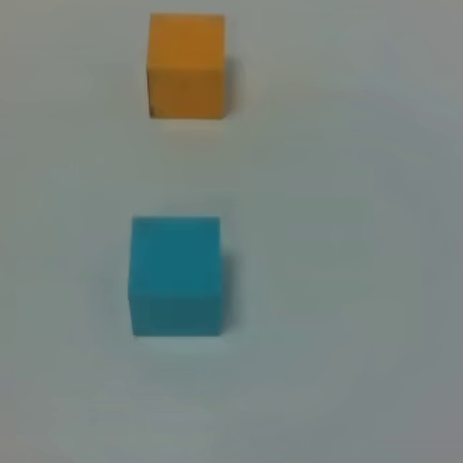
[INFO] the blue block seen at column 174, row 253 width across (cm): 4
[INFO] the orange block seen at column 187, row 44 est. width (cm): 4
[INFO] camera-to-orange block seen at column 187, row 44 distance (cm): 46
